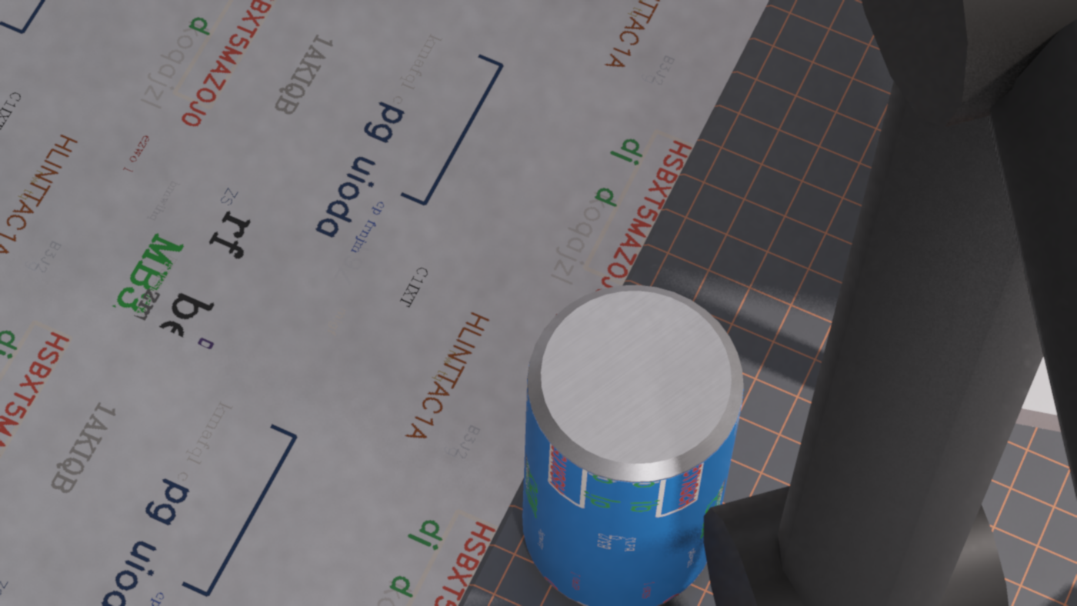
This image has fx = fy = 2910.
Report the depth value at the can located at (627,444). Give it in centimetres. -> 87.3 centimetres
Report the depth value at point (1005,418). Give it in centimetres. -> 68.0 centimetres
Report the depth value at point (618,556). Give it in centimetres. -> 92.8 centimetres
